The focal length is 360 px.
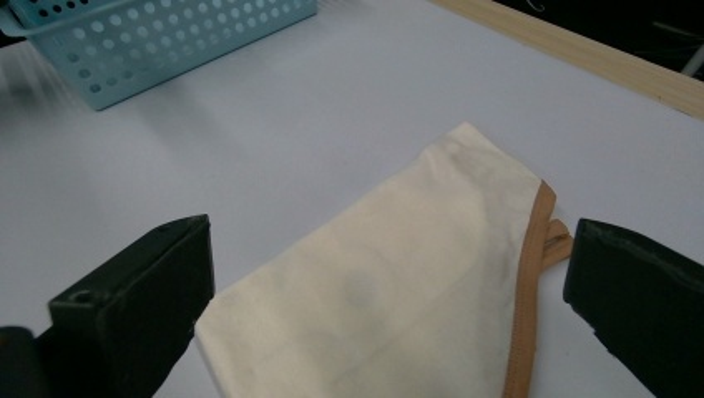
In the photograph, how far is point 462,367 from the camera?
0.179 meters

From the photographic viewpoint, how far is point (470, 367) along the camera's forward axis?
0.585 ft

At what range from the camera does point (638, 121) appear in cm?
29.4

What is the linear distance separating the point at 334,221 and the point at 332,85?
16.2 cm

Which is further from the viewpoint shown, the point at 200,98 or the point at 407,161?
the point at 200,98

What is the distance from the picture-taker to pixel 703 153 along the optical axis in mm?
269

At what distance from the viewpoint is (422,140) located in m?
0.294

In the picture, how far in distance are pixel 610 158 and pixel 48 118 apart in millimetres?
492

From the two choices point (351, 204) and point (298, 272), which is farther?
point (351, 204)

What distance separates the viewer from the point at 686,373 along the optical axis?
0.061m

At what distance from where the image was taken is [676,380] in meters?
0.063

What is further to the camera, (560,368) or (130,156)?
(130,156)

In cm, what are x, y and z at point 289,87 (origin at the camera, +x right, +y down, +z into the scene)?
(-6.0, -10.8, 34.9)

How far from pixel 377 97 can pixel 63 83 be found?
12.94 inches

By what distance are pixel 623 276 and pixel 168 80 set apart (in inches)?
15.97

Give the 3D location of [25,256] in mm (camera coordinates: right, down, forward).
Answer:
(-227, 40, 250)

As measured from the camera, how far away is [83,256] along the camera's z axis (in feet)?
0.807
